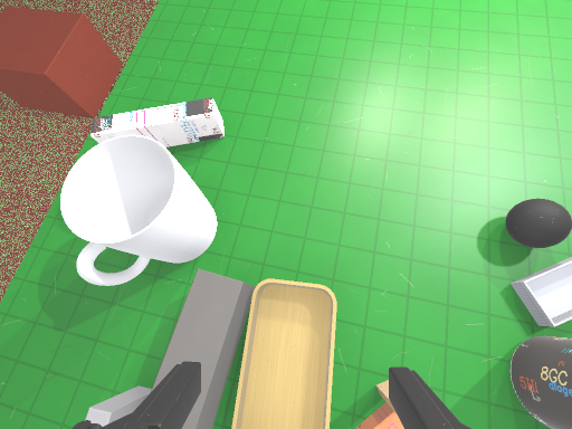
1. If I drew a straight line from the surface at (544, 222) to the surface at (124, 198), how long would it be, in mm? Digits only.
356
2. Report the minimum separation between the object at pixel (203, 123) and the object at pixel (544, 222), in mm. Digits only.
293
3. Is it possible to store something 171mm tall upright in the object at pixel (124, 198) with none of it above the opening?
No.
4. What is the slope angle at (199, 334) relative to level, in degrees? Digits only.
0
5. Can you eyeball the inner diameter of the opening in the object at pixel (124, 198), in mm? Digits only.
80
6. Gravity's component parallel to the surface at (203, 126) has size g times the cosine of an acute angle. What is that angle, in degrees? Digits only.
0
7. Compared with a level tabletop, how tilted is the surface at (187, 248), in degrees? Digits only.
87
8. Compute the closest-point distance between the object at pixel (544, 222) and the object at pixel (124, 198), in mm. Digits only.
268
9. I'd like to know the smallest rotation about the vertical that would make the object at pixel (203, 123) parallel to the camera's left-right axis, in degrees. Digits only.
8
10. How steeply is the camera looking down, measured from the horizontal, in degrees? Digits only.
70
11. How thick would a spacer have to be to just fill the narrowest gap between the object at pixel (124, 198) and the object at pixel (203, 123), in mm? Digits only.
62
